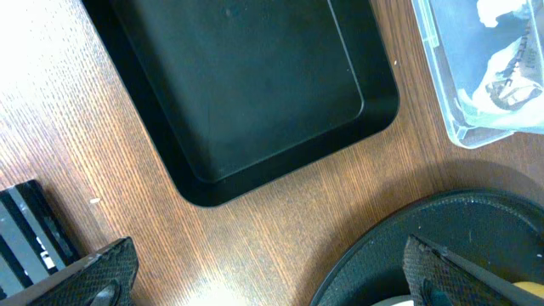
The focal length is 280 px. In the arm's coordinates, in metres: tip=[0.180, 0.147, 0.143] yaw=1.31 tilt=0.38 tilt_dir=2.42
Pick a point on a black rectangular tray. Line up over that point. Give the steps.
Black rectangular tray: at (257, 76)
Spot straight below the gripper: (243, 173)
Gap right in the image ≈ 0.014 m
Gap up in the image ≈ 0.082 m
Image right, in the arm's axes = (cos(yaw), sin(yaw)) = (cos(1.31), sin(1.31)) = (0.258, 0.966)
Image up, in the arm's axes = (-sin(yaw), cos(yaw)) = (-0.966, 0.258)
Move = gap right · image right + gap up · image up = 0.014 · (0.258, 0.966) + 0.082 · (-0.966, 0.258) = (-0.076, 0.035) m
New position = tip + move = (0.180, 0.147) + (-0.076, 0.035) = (0.104, 0.182) m
Length of the move = √((-0.076)² + 0.035²) = 0.084 m
Lined up before the move (within 0.02 m)? 0.084 ≥ 0.02, so no
